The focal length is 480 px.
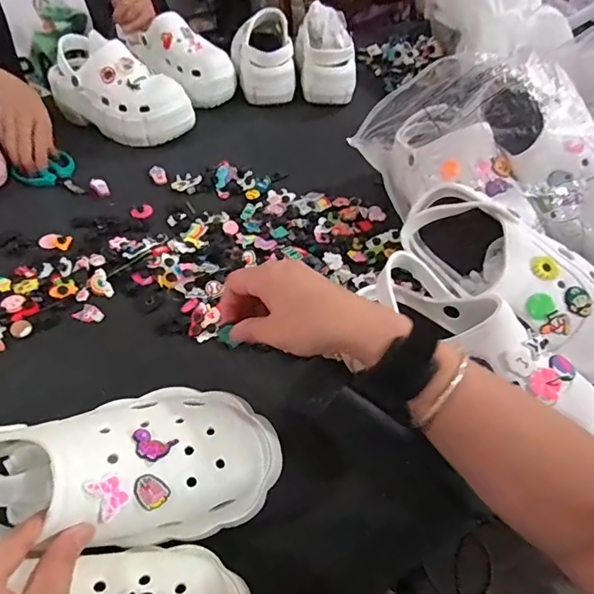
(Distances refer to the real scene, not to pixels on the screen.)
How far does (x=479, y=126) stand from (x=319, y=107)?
0.43 metres

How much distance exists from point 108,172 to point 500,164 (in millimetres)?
551

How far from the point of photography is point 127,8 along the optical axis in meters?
0.87

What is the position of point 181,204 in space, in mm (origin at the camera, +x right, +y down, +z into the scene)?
(-161, -128, 695)

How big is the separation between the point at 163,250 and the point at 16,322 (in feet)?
0.60

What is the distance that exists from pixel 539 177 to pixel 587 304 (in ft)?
0.63

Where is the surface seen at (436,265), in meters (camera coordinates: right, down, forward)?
(0.143, -0.031, 0.489)

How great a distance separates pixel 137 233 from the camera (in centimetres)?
64.9

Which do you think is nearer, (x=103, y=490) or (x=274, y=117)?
(x=103, y=490)

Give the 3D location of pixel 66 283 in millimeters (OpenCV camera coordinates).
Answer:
(-270, -15, 571)

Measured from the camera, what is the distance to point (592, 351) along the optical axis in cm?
44.0

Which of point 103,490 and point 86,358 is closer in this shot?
point 103,490

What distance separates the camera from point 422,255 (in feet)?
1.64

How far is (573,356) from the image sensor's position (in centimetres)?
45.7

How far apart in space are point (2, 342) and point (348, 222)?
0.44 metres

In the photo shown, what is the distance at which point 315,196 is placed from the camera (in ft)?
2.28

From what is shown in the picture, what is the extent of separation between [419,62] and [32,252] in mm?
786

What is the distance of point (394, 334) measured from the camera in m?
0.32

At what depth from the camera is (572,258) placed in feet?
1.47

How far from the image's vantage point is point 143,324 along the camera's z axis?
54.7cm

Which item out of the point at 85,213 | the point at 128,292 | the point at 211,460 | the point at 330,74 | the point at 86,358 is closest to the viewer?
the point at 211,460

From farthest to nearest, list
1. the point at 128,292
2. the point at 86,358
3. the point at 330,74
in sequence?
the point at 330,74 > the point at 128,292 > the point at 86,358

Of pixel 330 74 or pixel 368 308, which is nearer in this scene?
pixel 368 308
